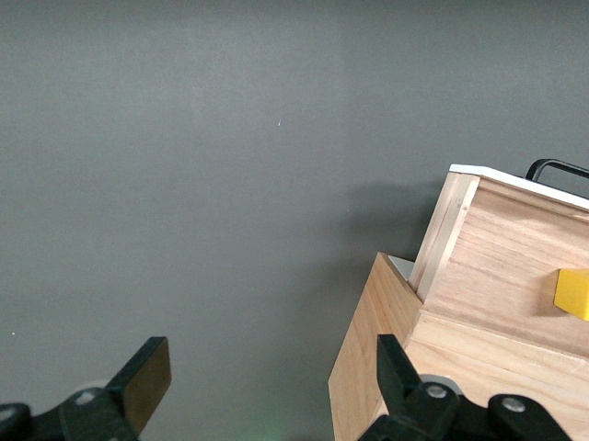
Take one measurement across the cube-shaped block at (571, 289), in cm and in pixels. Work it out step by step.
Actual size ~ 5.3 cm
Edge pixels: (571, 269), (571, 313)
Size in pixels = 313 - 269 = 44 px
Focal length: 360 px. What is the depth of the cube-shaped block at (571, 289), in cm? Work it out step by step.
Distance from the camera = focal length * actual size / size in pixels = 360 * 5.3 / 44 = 43.4 cm
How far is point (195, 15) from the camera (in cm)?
49.3
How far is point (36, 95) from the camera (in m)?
0.52
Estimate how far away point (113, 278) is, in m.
0.59
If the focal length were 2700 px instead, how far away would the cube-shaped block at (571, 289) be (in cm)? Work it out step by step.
Distance from the camera = focal length * actual size / size in pixels = 2700 * 5.3 / 44 = 325.2 cm
